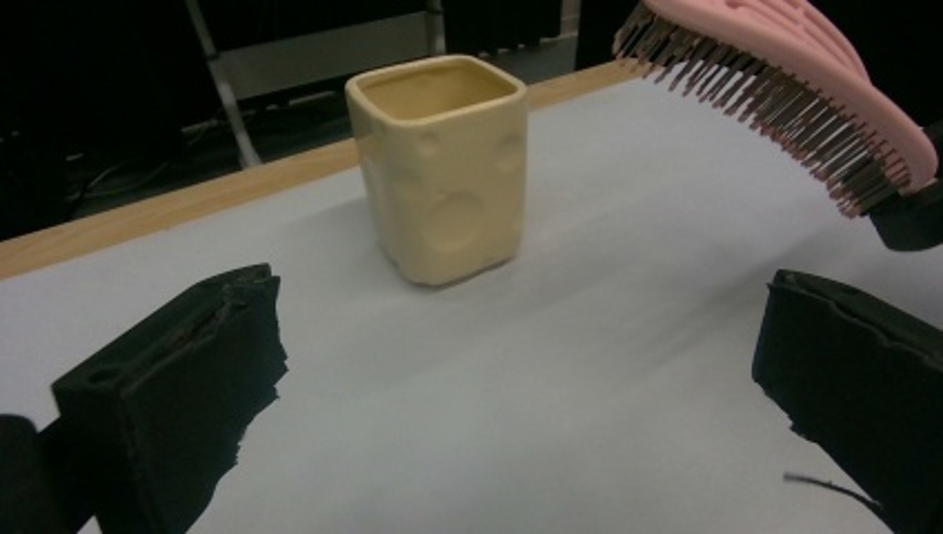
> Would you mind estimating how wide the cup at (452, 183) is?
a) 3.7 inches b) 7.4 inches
a
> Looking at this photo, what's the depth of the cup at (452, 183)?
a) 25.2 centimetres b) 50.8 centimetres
a
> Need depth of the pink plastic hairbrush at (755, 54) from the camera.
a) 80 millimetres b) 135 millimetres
b
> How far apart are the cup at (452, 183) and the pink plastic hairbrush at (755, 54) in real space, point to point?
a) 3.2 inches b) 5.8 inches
b
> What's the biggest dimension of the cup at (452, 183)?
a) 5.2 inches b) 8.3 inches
a
